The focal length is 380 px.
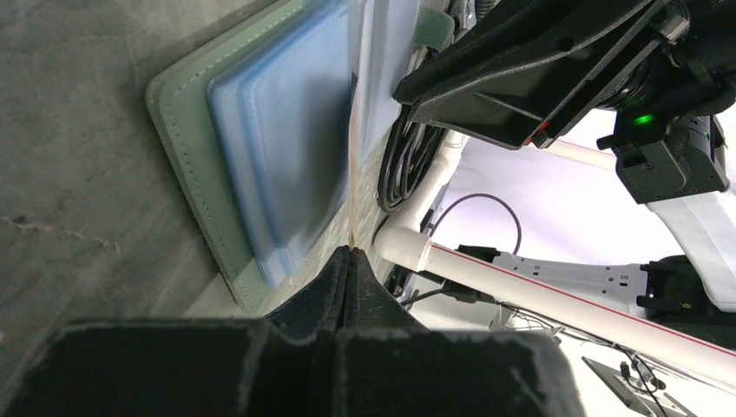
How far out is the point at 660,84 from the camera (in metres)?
0.250

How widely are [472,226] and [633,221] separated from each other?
32.1 centimetres

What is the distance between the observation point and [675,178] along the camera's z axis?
27.1 centimetres

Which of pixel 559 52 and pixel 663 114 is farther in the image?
pixel 663 114

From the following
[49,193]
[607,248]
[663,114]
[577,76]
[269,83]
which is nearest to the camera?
[49,193]

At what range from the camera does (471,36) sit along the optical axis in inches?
7.81

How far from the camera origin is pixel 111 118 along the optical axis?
75 mm

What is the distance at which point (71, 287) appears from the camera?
8.0cm

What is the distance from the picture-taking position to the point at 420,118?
20.2 centimetres

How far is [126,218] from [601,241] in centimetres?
89.8

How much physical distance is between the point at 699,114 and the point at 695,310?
267mm

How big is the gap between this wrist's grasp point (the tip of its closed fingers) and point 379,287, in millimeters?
50

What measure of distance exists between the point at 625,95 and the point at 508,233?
2.149 feet

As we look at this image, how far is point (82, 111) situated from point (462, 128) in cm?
18.2

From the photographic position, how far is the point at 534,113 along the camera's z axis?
211 mm

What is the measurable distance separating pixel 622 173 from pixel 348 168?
234 mm

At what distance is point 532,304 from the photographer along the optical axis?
31.0 centimetres

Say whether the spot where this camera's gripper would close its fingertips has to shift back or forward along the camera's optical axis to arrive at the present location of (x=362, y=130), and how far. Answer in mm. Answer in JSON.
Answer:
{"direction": "forward", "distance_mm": 35}

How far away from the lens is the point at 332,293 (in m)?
0.096

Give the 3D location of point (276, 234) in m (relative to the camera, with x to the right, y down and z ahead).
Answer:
(-0.033, 0.008, 0.135)

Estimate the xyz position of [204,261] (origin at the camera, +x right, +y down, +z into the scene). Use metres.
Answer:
(-0.053, 0.016, 0.121)

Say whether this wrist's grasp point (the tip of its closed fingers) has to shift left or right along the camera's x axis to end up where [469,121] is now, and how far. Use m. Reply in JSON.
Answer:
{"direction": "right", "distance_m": 0.065}

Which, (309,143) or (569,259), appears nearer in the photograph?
(309,143)

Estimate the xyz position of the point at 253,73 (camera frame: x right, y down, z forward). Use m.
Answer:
(-0.028, -0.034, 0.092)

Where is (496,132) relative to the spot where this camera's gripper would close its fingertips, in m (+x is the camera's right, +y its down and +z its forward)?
(0.083, -0.064, 0.074)

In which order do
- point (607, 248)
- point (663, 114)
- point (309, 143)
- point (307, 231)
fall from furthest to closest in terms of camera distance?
1. point (607, 248)
2. point (663, 114)
3. point (307, 231)
4. point (309, 143)

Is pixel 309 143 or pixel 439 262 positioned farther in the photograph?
pixel 439 262
